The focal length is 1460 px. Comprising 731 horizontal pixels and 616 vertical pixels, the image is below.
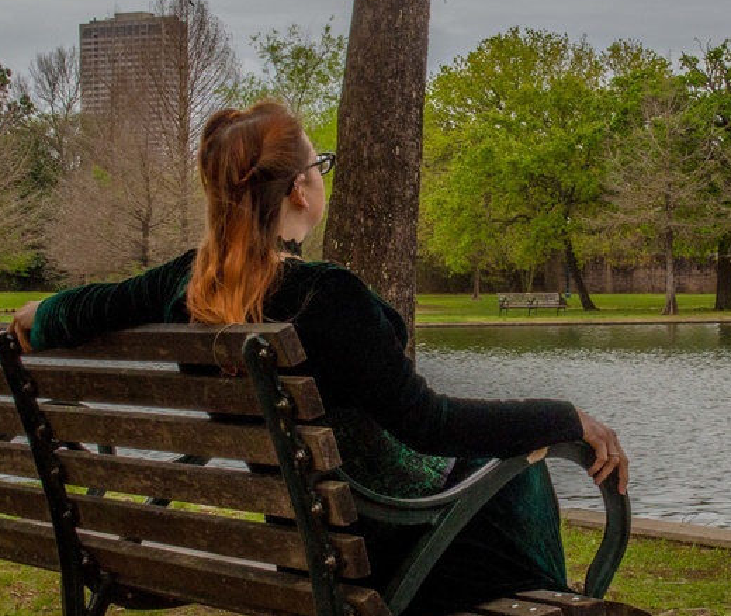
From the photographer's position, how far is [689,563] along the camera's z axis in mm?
6943

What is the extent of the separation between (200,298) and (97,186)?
48719 mm

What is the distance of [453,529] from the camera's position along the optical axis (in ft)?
9.05

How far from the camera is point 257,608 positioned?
9.61ft

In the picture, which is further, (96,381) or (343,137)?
(343,137)

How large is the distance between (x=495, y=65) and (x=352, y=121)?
5560cm

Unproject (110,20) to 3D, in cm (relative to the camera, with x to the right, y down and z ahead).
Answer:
(-1042, -1173, 5954)

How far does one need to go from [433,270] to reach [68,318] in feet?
234

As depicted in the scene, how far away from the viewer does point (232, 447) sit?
107 inches

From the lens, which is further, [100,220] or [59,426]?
[100,220]

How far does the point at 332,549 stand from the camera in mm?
2649

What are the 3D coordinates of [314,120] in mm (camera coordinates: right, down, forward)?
(-1740, -6351, 49466)

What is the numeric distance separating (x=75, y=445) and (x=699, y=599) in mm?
3501

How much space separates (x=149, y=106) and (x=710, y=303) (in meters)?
30.4

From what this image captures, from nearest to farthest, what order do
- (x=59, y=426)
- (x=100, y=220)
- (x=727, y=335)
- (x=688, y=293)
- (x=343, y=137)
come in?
(x=59, y=426) → (x=343, y=137) → (x=727, y=335) → (x=100, y=220) → (x=688, y=293)

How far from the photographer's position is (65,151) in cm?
7417

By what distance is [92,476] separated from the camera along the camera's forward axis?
3.17 m

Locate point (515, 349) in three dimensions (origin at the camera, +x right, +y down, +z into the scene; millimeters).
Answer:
(3264, 906, 31869)

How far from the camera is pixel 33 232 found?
64.9 meters

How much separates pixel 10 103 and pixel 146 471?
7586cm

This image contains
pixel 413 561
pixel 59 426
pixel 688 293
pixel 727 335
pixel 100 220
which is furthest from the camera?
pixel 688 293

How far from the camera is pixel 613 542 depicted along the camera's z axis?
3.11 m

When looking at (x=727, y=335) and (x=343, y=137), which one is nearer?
(x=343, y=137)
